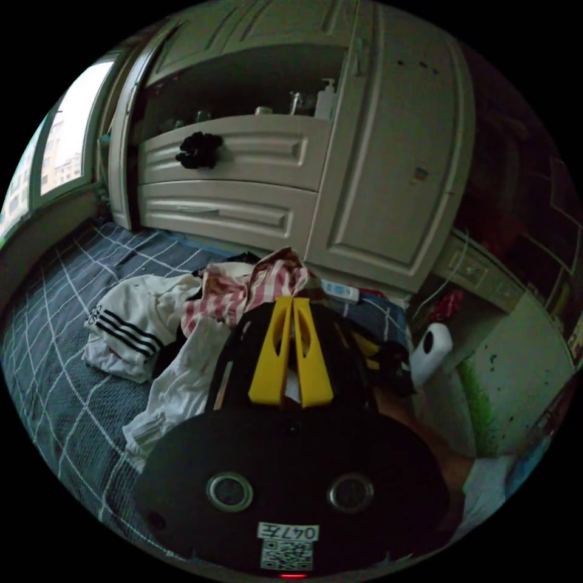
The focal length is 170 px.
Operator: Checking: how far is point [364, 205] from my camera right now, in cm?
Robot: 55.3 centimetres
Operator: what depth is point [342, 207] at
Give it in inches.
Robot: 22.7 inches
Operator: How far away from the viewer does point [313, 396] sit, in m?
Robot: 0.062 metres
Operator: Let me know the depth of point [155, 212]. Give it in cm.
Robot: 78.1 centimetres
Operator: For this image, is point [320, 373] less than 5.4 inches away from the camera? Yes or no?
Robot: Yes
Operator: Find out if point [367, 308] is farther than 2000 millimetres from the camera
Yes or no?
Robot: No
